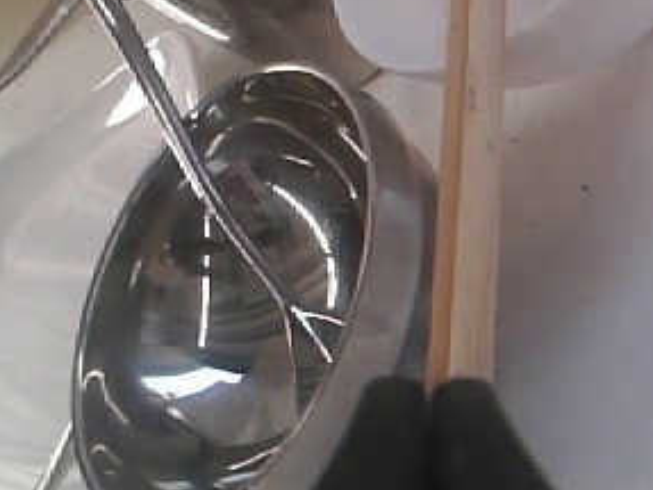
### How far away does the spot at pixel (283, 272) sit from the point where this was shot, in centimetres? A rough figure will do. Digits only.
37

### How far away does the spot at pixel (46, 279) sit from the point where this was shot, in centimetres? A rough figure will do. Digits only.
55

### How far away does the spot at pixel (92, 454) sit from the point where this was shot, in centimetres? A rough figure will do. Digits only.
34

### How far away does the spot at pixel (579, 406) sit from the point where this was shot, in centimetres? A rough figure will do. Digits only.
29

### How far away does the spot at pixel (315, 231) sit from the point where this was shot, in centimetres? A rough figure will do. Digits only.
36

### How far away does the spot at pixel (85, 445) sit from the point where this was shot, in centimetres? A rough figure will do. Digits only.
34

